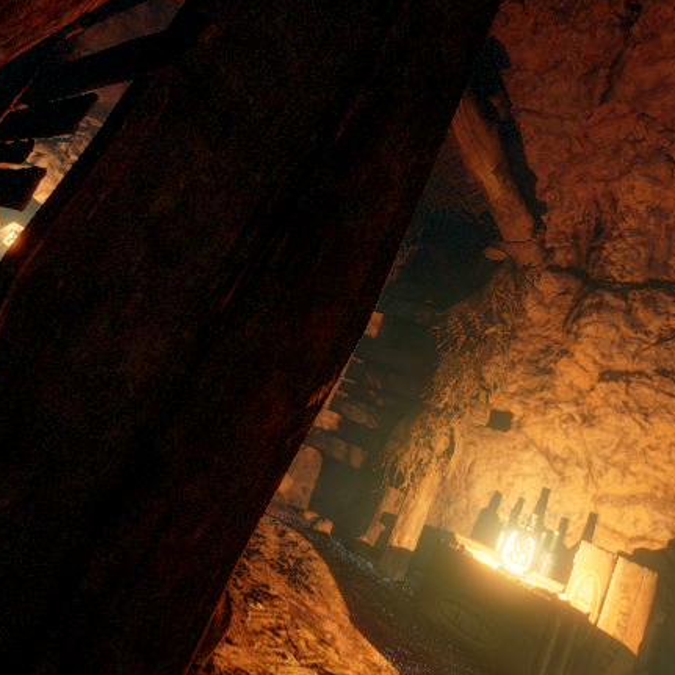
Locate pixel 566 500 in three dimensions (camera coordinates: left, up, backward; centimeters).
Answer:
(-241, -171, -516)

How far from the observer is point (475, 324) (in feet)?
18.1

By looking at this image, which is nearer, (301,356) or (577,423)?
(301,356)

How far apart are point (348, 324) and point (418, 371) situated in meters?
5.43

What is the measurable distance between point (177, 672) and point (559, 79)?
4934 mm

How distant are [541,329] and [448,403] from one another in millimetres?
1429

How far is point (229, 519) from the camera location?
0.81 metres

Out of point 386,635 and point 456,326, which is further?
point 456,326

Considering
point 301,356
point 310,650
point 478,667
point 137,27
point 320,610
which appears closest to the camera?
point 301,356

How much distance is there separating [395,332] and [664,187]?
140 inches

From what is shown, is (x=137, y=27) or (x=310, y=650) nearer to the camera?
(x=310, y=650)

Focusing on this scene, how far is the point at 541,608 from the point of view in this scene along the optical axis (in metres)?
3.43

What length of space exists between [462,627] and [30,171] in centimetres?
414

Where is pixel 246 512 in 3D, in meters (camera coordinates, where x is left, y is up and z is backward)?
(0.14, -0.28, -0.82)

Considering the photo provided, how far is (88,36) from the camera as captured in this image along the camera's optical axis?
4576 mm

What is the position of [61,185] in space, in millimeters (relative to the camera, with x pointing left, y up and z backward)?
(1284, 711, -2413)

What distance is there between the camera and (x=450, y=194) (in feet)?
20.4

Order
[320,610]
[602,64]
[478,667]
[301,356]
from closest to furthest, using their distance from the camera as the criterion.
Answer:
[301,356]
[320,610]
[478,667]
[602,64]

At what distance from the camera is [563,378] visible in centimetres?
521

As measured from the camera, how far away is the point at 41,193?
9.65 m

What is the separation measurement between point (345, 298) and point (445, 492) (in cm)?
560

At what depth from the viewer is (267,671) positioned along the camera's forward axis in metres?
2.19

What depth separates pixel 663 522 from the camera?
14.8 ft
